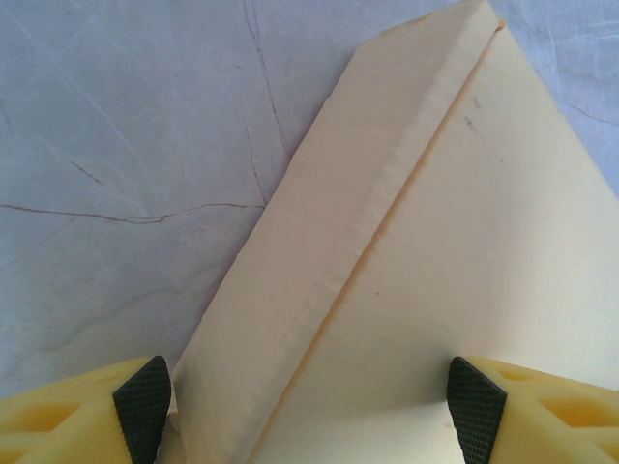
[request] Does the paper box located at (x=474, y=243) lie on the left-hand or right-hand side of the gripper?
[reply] right
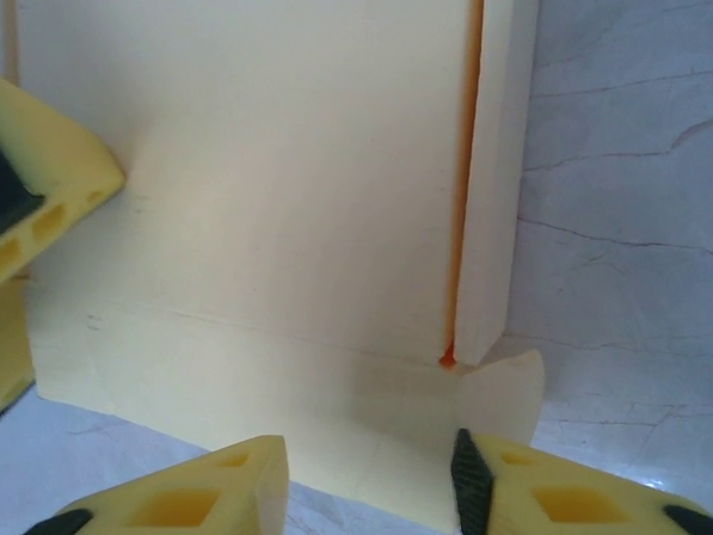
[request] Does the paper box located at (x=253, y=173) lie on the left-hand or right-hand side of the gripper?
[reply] left
